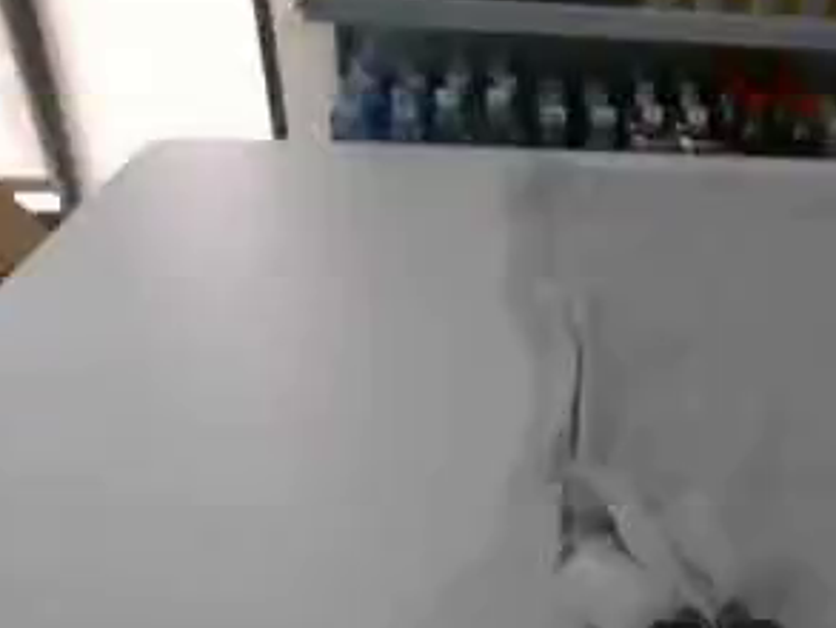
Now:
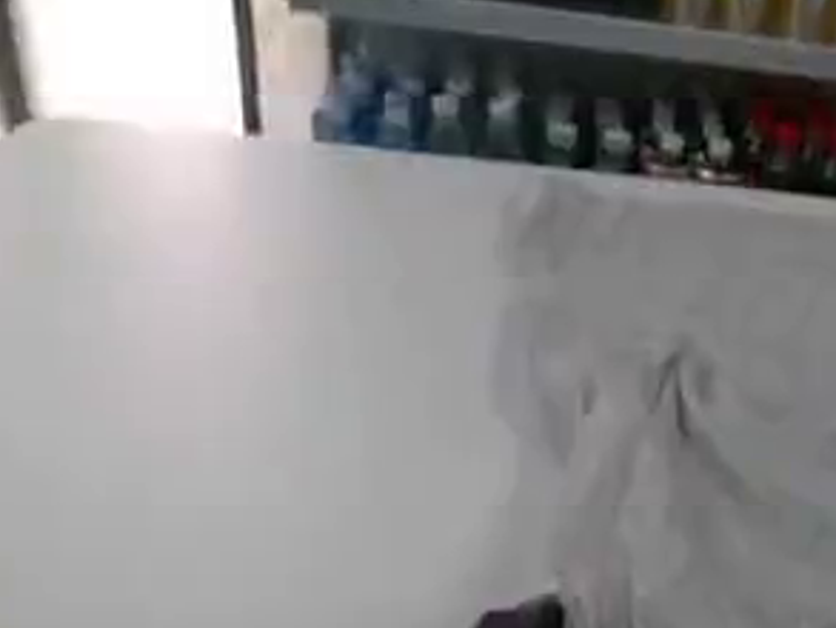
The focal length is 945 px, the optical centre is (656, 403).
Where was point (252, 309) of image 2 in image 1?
[335, 266]
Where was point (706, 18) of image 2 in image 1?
[675, 1]
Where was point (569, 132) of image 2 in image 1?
[560, 113]
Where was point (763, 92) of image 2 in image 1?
[734, 64]
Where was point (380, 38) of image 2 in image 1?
[384, 40]
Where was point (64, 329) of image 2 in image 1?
[213, 286]
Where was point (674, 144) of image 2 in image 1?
[656, 116]
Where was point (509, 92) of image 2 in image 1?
[503, 80]
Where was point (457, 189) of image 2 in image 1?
[469, 172]
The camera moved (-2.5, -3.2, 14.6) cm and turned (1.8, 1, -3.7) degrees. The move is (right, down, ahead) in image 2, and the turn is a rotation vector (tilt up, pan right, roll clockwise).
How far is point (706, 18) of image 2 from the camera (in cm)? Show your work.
In image 1: (675, 1)
Lens distortion: small
Corrected for the turn = (675, 1) rotated by (-1.8, -1, 3.7) degrees = (683, 37)
Parallax in x = 683 - 706 = -23 px
Pixels from centre = 683 - 656 = 27 px
Depth = (focal length * move right - pixels from centre * move ahead) / parallax = (945 * (-2.5) - 27 * 14.6) / (-23) = (-2362.5 - 394.2) / (-23) = -2756.7 / (-23) = 119.9 cm
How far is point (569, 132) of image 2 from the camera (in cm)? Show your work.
In image 1: (560, 113)
Lens distortion: small
Corrected for the turn = (560, 113) rotated by (-1.8, -1, 3.7) degrees = (562, 139)
Parallax in x = 562 - 569 = -7 px, too small to triangulate
Estimated depth ~ 123.7 cm
